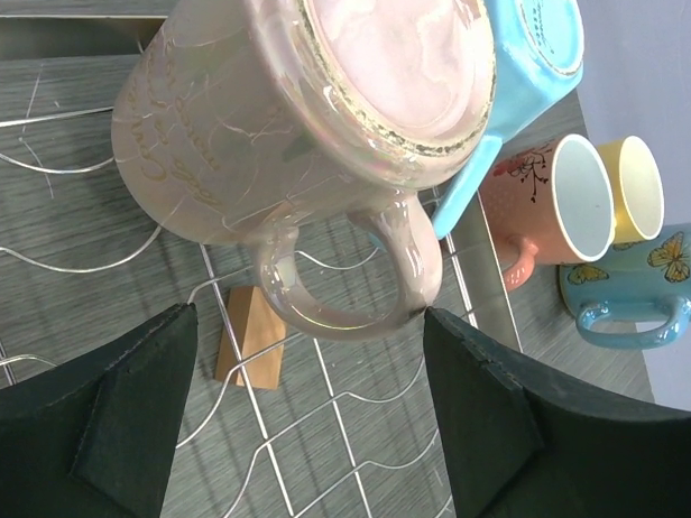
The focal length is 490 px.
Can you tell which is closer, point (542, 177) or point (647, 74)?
point (542, 177)

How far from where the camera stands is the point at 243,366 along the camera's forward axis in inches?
9.30

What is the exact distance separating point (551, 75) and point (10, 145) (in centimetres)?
22.2

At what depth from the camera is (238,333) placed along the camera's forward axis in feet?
0.79

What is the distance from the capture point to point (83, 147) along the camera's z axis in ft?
0.72

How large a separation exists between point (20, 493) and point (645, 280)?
1.563 feet

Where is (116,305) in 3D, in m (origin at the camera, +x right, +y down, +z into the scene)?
(-0.109, 0.022, 0.223)

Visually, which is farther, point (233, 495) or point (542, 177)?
point (542, 177)

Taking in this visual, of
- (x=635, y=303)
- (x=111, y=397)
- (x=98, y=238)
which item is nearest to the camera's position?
(x=111, y=397)

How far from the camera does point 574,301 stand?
48.0 cm

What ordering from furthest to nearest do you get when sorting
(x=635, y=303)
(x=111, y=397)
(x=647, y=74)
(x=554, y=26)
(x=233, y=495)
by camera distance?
(x=647, y=74) > (x=635, y=303) > (x=233, y=495) > (x=554, y=26) > (x=111, y=397)

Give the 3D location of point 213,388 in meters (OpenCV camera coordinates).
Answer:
(-0.069, 0.068, 0.249)

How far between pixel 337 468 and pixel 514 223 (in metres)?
0.19

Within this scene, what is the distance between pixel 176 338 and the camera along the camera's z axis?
0.13 meters

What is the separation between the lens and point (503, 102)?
0.18 m

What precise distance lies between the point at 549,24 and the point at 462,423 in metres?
0.15

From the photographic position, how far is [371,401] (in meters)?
0.32

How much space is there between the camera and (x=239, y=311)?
0.803ft

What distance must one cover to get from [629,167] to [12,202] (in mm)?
411

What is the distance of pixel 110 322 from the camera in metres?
0.22

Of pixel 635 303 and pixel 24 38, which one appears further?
pixel 635 303

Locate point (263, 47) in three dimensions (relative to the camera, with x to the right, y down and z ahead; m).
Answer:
(-0.018, -0.046, 0.105)

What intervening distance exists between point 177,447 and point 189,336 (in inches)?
4.79
